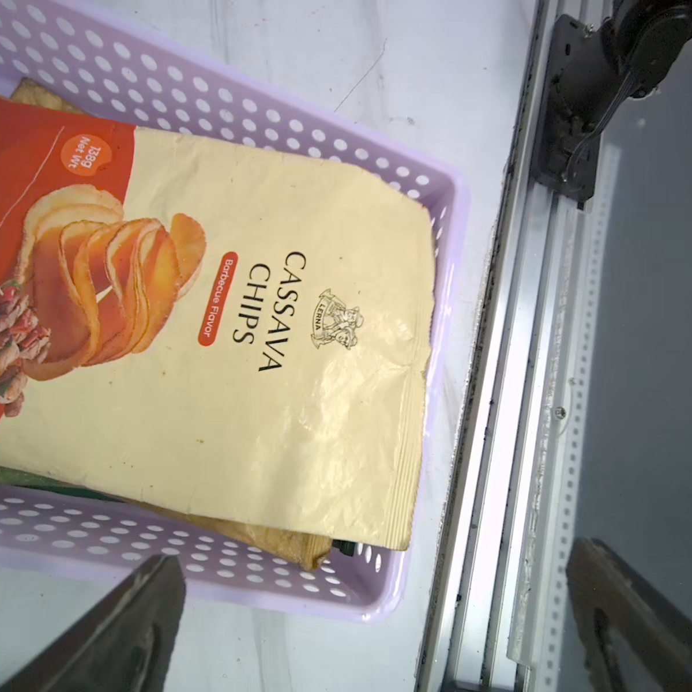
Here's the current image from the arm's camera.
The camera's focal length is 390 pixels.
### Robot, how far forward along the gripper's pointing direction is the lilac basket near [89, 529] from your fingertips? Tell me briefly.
65mm.

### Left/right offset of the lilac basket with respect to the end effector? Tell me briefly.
Roughly 125mm to the left.

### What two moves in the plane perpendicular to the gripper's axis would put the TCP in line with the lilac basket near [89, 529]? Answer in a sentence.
It's 125mm to the left and 67mm down in the gripper's frame.

